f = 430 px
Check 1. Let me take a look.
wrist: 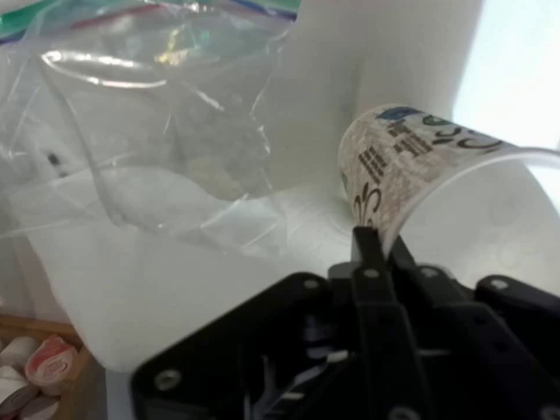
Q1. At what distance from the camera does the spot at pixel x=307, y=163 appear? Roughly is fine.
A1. I'd estimate 0.27 m.

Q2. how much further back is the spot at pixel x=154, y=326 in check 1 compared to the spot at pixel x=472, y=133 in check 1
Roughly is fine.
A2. Roughly 0.19 m.

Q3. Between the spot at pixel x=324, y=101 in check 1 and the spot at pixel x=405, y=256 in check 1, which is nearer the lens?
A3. The spot at pixel x=405, y=256 in check 1 is closer to the camera.

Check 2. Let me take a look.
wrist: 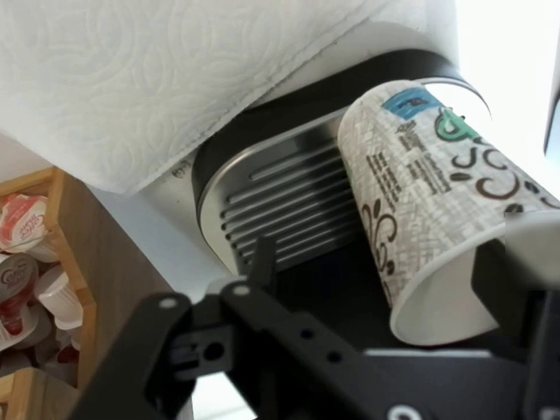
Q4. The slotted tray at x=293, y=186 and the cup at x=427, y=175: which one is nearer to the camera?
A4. Going with the cup.

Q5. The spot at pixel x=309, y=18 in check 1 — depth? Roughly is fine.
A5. The spot at pixel x=309, y=18 in check 1 sits about 0.23 m away.

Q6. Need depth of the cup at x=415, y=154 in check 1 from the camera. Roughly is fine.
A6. It's about 0.16 m away.

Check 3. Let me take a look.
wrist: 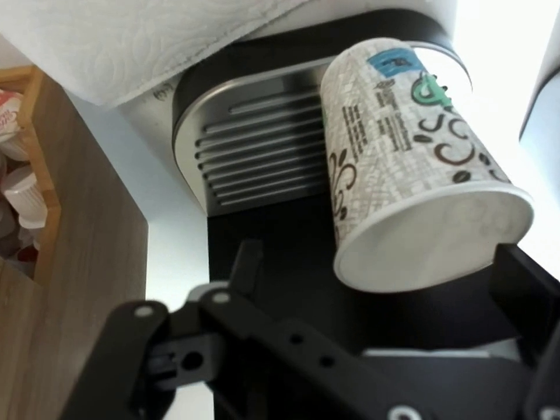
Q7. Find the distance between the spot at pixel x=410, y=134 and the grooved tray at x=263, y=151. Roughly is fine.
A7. 0.13 m

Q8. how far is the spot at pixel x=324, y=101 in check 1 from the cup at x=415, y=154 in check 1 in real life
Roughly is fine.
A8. approx 0.11 m

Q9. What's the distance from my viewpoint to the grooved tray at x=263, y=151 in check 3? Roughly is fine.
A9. Around 0.29 m.

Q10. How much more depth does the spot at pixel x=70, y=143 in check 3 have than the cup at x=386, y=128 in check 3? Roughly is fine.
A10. My estimate is 0.09 m.

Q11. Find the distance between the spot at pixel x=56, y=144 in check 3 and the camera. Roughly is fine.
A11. Roughly 0.25 m.

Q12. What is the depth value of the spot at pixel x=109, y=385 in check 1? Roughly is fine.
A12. Estimated at 0.39 m.

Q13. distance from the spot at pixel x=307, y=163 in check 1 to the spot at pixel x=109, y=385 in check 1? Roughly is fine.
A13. Around 0.28 m, point to point.

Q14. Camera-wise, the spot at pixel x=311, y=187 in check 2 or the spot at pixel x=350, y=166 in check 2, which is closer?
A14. The spot at pixel x=350, y=166 in check 2 is closest.

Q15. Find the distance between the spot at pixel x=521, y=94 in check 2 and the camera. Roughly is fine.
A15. Maybe 0.31 m.

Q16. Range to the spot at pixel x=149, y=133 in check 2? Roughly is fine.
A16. Close to 0.25 m.

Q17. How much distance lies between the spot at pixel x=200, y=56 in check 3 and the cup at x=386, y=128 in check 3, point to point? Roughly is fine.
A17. The distance is about 0.13 m.

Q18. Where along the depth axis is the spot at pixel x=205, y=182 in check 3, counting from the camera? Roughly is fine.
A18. I'd say 0.30 m.

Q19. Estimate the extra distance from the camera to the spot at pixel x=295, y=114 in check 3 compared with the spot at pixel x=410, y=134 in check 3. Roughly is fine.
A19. The spot at pixel x=295, y=114 in check 3 is 0.09 m farther back.

